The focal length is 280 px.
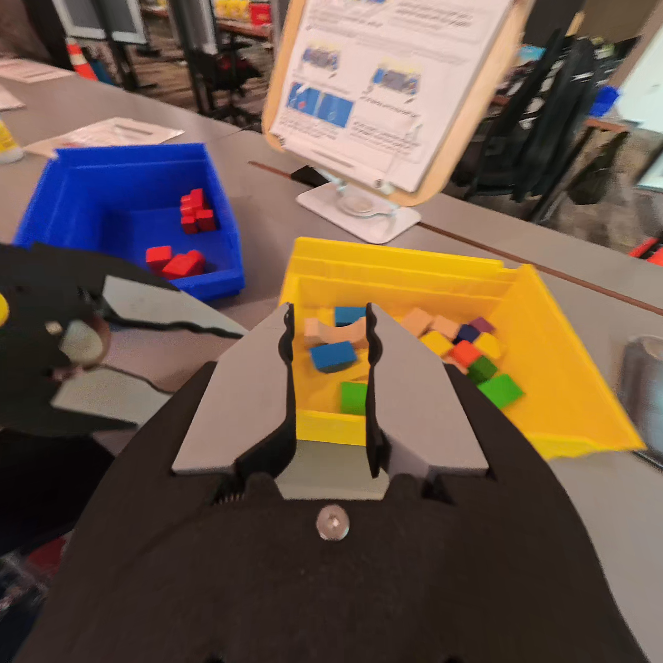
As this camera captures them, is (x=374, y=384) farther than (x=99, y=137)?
No

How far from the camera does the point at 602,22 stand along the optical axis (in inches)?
175.10

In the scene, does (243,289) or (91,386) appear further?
(243,289)

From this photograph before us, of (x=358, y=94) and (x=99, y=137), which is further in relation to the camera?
(x=99, y=137)

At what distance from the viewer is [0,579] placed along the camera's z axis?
249 mm

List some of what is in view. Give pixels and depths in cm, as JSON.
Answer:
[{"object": "yellow plastic bin", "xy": [574, 376], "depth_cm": 25.5}, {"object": "blue plastic bin", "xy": [118, 161], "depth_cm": 44.4}, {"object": "grey tabletop", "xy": [251, 200], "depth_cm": 57.1}]

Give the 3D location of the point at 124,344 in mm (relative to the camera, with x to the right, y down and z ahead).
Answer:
(-249, 16, 334)

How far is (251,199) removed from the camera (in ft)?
1.882

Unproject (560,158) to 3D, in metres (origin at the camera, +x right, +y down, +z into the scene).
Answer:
(1.066, -0.805, 1.292)

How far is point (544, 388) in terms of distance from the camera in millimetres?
285

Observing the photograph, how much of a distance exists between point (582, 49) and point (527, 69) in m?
0.795

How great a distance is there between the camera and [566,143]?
1243 millimetres

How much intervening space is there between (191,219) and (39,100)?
87.4 cm

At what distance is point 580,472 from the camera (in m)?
0.288

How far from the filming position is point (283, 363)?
9.4 centimetres

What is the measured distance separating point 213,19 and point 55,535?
127.7cm

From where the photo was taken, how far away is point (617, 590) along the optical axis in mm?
231

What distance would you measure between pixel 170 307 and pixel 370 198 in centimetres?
53.8
